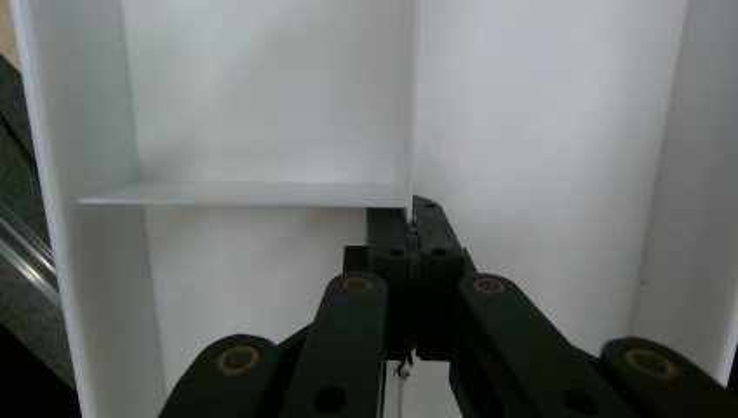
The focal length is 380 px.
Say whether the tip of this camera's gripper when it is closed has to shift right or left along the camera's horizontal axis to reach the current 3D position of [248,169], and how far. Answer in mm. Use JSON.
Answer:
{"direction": "left", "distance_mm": 62}

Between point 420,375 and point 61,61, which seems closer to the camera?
point 61,61

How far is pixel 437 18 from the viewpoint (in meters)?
0.147

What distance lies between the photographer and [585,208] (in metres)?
0.166

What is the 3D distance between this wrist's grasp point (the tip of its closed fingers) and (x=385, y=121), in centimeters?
6.4

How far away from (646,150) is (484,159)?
70 millimetres

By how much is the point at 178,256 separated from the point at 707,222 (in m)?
0.211

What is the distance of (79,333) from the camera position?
121 millimetres

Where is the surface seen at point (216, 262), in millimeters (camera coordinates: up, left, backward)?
(-24, 69, -171)

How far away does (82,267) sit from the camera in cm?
12.1

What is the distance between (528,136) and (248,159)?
121 mm

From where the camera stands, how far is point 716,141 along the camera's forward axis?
5.04 inches

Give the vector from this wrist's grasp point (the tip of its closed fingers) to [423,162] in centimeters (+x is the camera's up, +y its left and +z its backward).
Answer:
(2.7, -1.4, -4.9)

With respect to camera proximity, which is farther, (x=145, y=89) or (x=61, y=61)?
(x=145, y=89)

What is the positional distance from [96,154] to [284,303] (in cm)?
9.5

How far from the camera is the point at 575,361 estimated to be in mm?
55

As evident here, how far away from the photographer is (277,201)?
0.120 m

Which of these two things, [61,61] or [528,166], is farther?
[528,166]

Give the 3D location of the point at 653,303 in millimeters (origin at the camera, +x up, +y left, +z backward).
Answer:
(-42, -126, -166)

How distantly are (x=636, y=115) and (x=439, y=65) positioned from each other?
0.086 metres

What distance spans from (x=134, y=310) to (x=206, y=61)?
11.1cm

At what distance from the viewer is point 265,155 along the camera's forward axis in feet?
0.536

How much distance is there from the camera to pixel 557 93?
155 millimetres

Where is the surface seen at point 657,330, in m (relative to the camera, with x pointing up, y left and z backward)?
(-0.053, -0.126, -0.164)

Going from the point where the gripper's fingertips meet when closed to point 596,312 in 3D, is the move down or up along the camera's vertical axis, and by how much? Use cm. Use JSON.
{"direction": "down", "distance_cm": 4.1}
